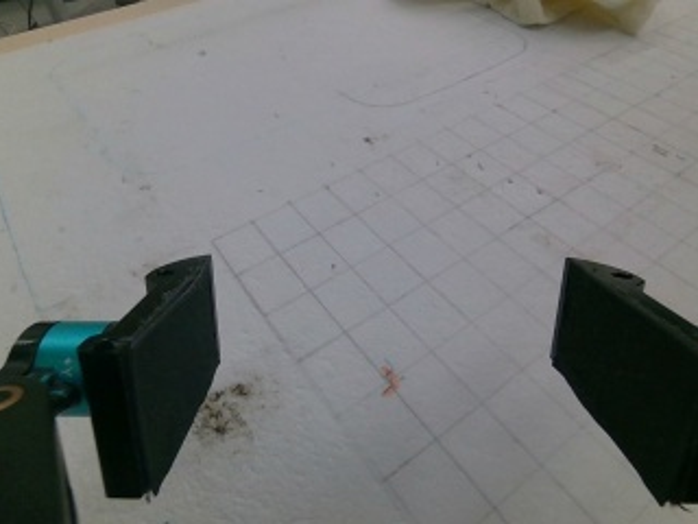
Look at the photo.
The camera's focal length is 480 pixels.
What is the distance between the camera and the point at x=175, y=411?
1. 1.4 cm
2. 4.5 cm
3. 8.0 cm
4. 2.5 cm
3
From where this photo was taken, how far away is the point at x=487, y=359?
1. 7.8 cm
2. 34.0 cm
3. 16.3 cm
3
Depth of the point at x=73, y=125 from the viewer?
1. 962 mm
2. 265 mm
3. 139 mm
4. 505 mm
2
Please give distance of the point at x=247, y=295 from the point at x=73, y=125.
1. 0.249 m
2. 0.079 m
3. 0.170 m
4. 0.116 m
3
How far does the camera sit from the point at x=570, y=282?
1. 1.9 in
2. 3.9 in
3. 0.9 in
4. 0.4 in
2
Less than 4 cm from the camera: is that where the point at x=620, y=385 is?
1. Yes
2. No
2
